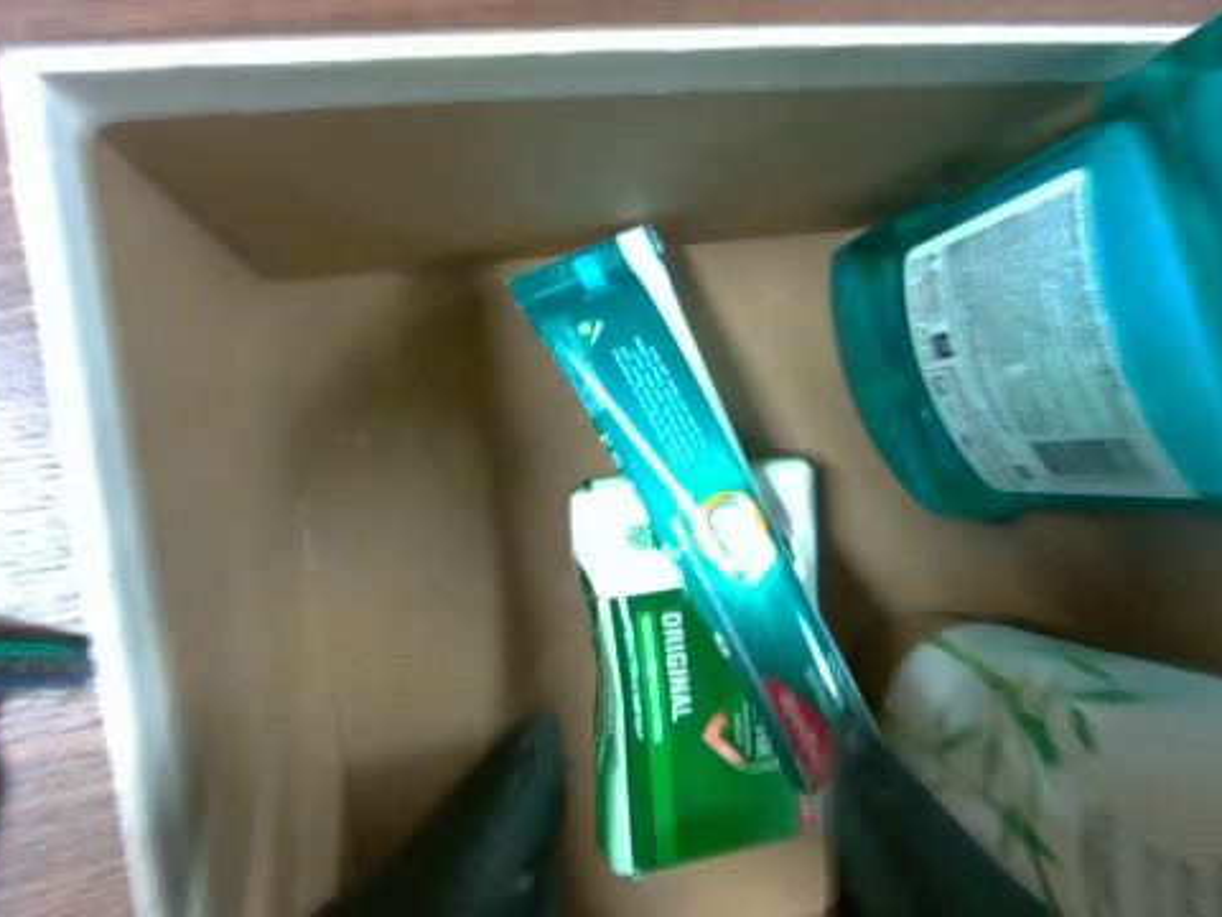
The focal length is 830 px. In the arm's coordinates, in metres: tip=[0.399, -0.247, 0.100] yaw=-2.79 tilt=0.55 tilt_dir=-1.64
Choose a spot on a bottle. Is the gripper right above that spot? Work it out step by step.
Bottle: pixel (1192, 322)
Going straight down, the gripper lands at: (602, 635)
Offset right in the image ≈ 0.073 m
Offset up in the image ≈ 0.055 m
Image right, in the arm's axes = (cos(yaw), sin(yaw)) = (cos(-2.79), sin(-2.79)) = (-0.939, -0.344)
Image up, in the arm's axes = (-sin(yaw), cos(yaw)) = (0.344, -0.939)
Move = offset right × image right + offset up × image up = 0.073 × (-0.939, -0.344) + 0.055 × (0.344, -0.939) = (-0.050, -0.077) m
Goal = tip + move = (0.399, -0.247) + (-0.050, -0.077) = (0.349, -0.324) m
Distance to move = √((-0.050)² + (-0.077)²) = 0.092 m
Lined up (within 0.02 m)? 0.092 ≥ 0.02, so no
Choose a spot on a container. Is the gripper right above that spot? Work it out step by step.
Container: pixel (294, 194)
Going straight down, the gripper lands at: (602, 635)
Offset right in the image ≈ -0.056 m
Offset up in the image ≈ 0.078 m
Image right, in the arm's axes = (cos(yaw), sin(yaw)) = (cos(-2.79), sin(-2.79)) = (-0.939, -0.344)
Image up, in the arm's axes = (-sin(yaw), cos(yaw)) = (0.344, -0.939)
Move = offset right × image right + offset up × image up = -0.056 × (-0.939, -0.344) + 0.078 × (0.344, -0.939) = (0.079, -0.054) m
Goal = tip + move = (0.399, -0.247) + (0.079, -0.054) = (0.478, -0.301) m
Distance to move = √(0.079² + (-0.054)²) = 0.096 m
Lined up (within 0.02 m)? 0.096 ≥ 0.02, so no
